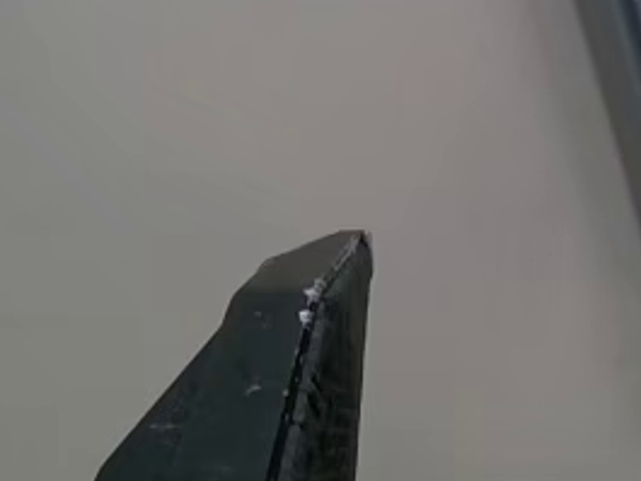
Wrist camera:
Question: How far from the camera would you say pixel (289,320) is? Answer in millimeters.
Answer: about 75 millimeters

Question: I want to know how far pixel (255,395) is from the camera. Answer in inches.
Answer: about 2.7 inches

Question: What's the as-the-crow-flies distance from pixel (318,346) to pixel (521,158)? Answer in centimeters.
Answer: about 7.6 centimeters

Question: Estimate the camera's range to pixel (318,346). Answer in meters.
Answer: about 0.074 meters

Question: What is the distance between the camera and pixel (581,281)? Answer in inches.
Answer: about 5.5 inches

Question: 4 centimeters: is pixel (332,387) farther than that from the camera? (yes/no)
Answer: yes

